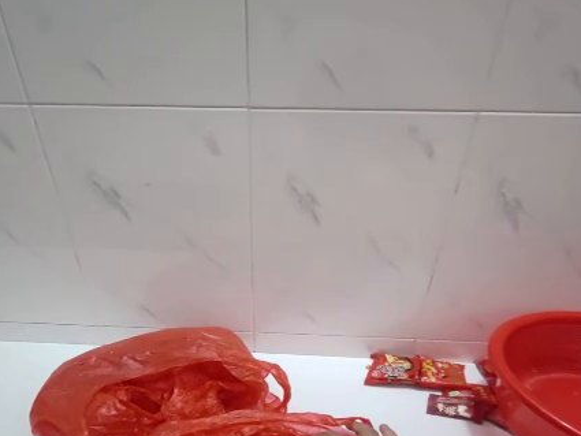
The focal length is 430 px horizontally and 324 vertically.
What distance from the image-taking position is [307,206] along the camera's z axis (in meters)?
0.57

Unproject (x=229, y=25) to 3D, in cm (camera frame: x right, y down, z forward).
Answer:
(-6.1, -24.2, 51.6)

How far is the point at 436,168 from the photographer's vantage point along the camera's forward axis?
55.6 centimetres

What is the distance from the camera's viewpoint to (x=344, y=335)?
645 millimetres

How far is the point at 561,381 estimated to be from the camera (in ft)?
1.89

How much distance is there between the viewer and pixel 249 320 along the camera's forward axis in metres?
0.64

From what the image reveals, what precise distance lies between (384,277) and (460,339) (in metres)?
0.20

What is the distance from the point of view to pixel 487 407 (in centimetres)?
51.7

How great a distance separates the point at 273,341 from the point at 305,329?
0.202 ft

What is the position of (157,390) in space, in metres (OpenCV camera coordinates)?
(-0.161, 0.268, 0.464)

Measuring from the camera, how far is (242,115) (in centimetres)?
54.2

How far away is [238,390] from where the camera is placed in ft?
1.64

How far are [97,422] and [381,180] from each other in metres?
0.47

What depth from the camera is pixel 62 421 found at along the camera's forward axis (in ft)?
1.15

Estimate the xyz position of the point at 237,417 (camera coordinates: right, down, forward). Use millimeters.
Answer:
(-58, 284, 417)
